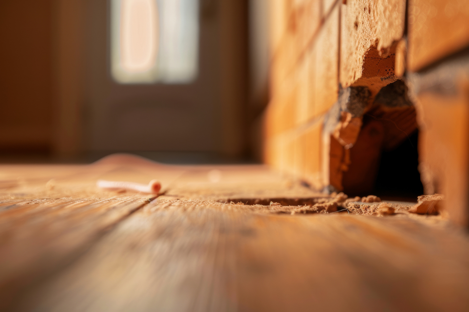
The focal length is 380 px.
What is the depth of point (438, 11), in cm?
12.4
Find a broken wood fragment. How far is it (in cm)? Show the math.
Pixel: (427, 204)
Edge pixels: (409, 212), (444, 197)
Size in pixels = √((444 − 409)² + (212 − 197)²) = 38 px
Physical size ≈ 1.6 cm
Depth = focal length × physical size ÷ size in pixels = 380 × 1.6 ÷ 38 = 16.0 cm
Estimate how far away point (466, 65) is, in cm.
11.6
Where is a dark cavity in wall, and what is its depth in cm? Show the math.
Pixel: (386, 149)
Edge pixels: (379, 195), (398, 80)
Size in pixels = √((398 − 379)² + (195 − 80)²) = 117 px
Physical size ≈ 6.9 cm
Depth = focal length × physical size ÷ size in pixels = 380 × 6.9 ÷ 117 = 22.4 cm
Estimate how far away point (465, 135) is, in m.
0.116
